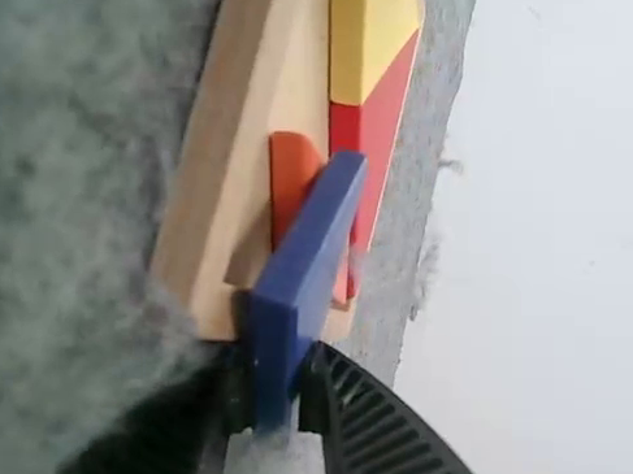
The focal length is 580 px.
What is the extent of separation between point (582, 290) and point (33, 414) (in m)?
0.425

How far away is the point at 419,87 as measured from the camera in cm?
29.4

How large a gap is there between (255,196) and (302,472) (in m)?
0.122

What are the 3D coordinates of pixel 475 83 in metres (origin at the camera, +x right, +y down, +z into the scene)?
(0.124, -0.120, 0.464)

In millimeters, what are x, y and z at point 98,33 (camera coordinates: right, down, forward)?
(-24, -23, 67)

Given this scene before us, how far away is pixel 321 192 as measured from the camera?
124mm

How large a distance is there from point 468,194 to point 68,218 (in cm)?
41.4

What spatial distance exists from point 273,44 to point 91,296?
4.7cm

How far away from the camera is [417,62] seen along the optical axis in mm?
274

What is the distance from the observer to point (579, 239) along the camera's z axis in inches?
17.01

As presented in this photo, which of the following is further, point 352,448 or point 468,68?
point 468,68

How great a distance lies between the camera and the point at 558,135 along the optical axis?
0.445 meters

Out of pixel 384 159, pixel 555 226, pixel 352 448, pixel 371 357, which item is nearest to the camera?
pixel 352 448

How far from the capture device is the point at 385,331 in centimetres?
35.5

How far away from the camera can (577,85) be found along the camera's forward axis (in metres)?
0.446

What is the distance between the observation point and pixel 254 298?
10.3cm

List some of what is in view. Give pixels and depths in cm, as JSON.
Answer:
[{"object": "blue-violet triangle", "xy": [306, 255], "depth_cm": 10.9}]

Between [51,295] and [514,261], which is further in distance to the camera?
[514,261]
